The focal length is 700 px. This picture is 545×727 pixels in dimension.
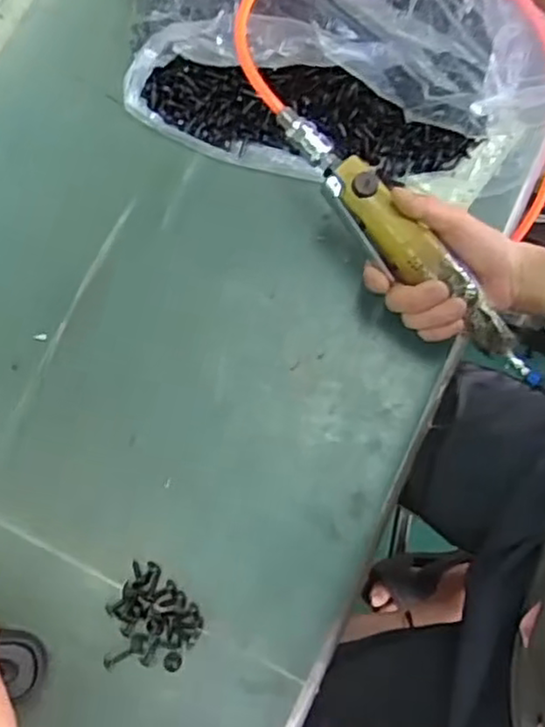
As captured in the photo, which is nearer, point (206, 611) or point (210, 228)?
point (206, 611)

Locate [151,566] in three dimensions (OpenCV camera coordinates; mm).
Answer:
(-92, 155, 536)

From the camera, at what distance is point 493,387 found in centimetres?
70.7

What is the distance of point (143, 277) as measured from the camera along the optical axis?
59.0 centimetres

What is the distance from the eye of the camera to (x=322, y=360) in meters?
0.572

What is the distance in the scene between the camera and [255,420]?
1.864 feet

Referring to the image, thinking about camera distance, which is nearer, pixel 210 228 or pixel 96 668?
pixel 96 668

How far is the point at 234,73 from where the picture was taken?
23.84 inches

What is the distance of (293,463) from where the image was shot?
559 millimetres

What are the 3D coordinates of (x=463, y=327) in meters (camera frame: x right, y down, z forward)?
(0.141, -0.027, 0.519)

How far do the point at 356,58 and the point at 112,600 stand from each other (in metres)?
0.469

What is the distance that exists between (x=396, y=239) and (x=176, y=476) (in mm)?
251

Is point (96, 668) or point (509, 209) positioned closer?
point (96, 668)

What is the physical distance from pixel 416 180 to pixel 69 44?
0.345 meters

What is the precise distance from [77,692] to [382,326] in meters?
0.366

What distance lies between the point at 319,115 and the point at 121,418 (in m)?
0.316

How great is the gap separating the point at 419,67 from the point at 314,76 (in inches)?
3.54

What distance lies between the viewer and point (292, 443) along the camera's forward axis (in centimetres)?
56.3

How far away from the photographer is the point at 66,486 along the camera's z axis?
1.784 feet

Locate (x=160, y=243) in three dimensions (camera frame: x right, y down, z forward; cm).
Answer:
(-9.7, -10.4, 60.1)

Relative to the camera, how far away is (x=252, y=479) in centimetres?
55.7
